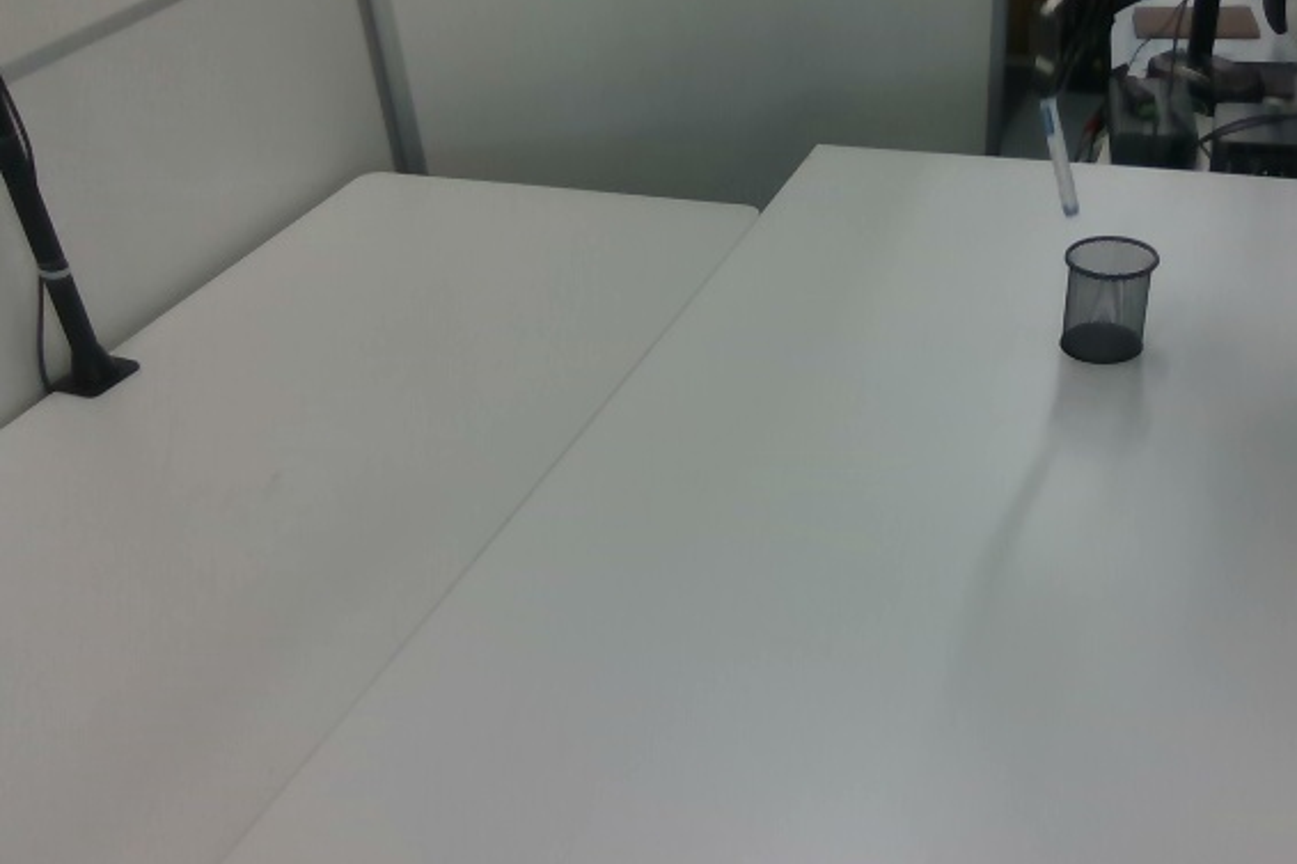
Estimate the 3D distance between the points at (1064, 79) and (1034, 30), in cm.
8.9
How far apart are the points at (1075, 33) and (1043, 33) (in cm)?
3.5
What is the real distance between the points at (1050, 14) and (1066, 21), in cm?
3.8
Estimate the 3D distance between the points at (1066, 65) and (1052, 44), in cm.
7.2
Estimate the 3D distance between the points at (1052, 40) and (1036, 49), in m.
0.03
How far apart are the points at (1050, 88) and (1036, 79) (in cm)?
1.6
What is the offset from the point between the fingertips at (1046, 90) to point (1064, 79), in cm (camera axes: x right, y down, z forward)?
1.6, -0.9, -0.7
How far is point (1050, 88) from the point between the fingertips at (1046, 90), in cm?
2.2
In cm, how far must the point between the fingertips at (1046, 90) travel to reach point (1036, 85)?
2.4
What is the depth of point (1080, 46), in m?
1.29
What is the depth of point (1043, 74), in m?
1.29
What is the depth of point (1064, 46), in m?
1.27
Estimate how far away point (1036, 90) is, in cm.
130.9
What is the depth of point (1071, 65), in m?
1.31
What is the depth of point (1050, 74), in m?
1.29
